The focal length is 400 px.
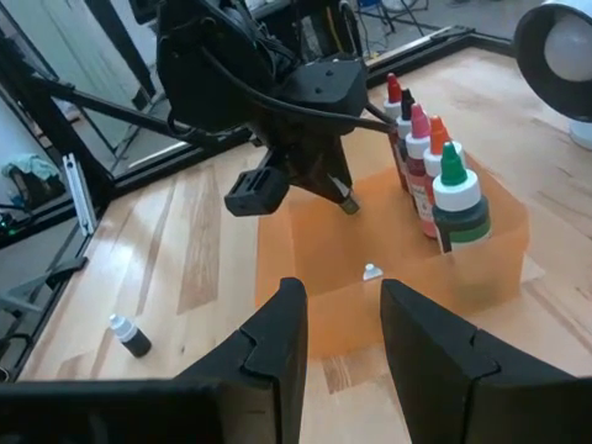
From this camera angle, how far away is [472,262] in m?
0.24

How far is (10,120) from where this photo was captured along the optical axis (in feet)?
12.14

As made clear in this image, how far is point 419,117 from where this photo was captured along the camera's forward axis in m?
0.30

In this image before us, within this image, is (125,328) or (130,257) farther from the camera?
(130,257)

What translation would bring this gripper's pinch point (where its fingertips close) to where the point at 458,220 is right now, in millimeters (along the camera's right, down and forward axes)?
(86, -20, 134)

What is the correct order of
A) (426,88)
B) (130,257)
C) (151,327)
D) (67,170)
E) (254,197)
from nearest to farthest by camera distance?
(254,197), (151,327), (130,257), (426,88), (67,170)

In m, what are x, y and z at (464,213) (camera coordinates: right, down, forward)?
(0.102, -0.005, 0.240)

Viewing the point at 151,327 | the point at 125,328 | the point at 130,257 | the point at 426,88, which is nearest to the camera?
the point at 125,328

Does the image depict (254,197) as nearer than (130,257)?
Yes

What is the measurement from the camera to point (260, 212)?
312mm

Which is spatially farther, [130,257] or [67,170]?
[67,170]

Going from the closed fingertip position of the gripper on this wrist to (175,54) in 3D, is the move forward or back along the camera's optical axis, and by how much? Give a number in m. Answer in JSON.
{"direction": "forward", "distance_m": 0.120}

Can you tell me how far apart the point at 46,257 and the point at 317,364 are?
3060 millimetres

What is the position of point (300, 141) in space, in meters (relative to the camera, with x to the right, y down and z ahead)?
(0.004, -0.066, 0.328)

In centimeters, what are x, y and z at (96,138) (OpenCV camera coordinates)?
(-189.0, -79.1, 383.7)

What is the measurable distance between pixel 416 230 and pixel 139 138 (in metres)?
4.11

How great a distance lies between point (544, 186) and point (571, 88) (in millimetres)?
88

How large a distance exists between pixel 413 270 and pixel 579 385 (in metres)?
0.21

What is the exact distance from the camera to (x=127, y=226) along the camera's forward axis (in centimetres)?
62.7

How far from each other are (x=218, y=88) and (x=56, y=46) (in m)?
4.60

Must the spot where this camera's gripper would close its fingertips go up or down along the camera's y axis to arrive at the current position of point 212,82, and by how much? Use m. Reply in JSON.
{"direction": "up", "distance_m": 0.103}

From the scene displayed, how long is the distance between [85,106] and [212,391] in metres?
0.75

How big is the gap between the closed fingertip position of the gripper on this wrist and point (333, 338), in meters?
0.18

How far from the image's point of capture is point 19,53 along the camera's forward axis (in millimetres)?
624

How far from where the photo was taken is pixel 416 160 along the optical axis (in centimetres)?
30.5

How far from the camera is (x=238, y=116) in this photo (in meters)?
0.26

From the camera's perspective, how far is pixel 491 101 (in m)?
0.51
